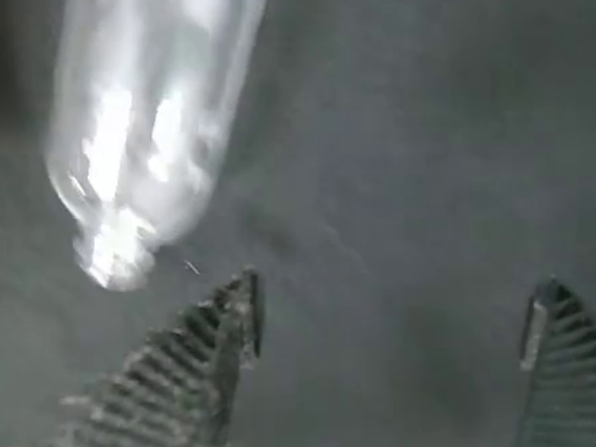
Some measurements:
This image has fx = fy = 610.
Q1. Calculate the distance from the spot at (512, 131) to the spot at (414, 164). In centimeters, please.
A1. 3.0 cm or so.

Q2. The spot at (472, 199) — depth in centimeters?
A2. Roughly 19.0 cm from the viewpoint.

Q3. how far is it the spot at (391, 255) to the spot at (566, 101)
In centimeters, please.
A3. It's about 7.0 cm.

